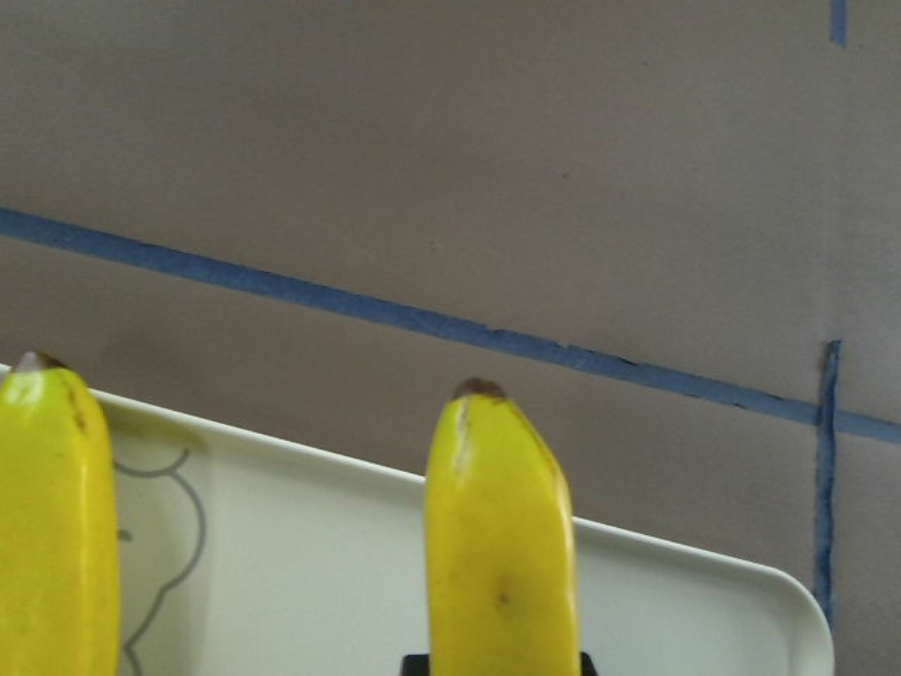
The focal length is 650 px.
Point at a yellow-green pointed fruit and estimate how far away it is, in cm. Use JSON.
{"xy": [499, 513], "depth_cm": 13.2}
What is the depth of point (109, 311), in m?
0.237
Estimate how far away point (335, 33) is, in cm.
28.1
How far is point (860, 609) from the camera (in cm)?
28.8
